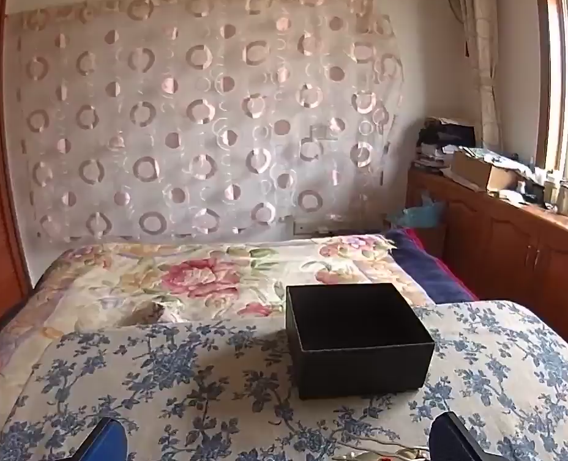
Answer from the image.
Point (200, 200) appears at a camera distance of 84.9 in.
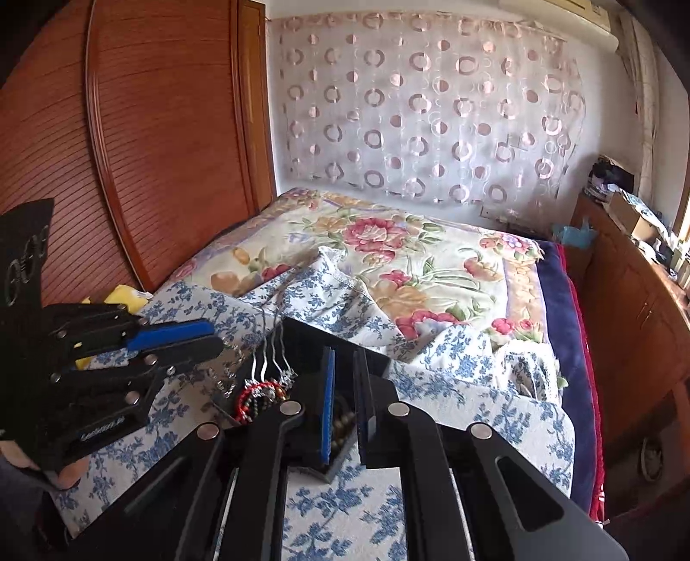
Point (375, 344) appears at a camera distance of 25.3 in.
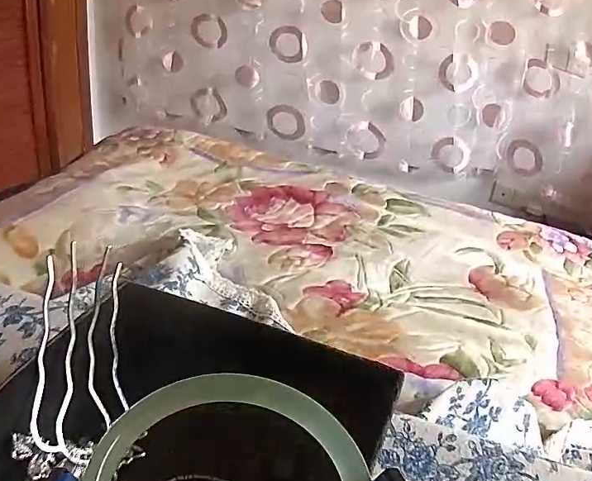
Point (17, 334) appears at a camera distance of 10.2 in.
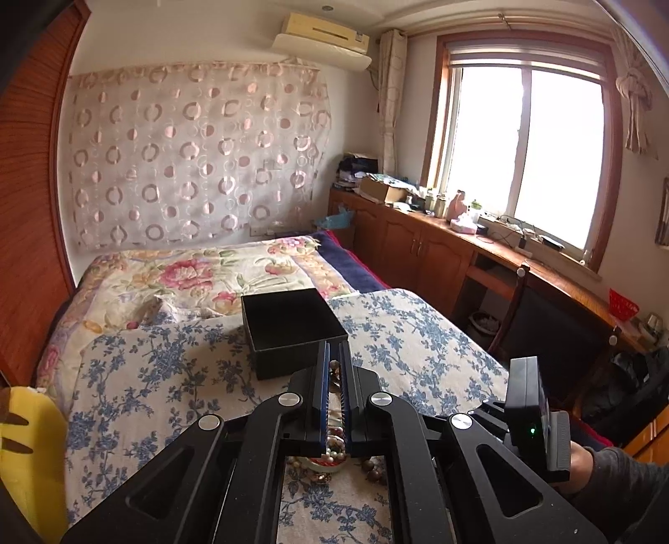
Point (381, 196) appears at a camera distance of 71.6 in.
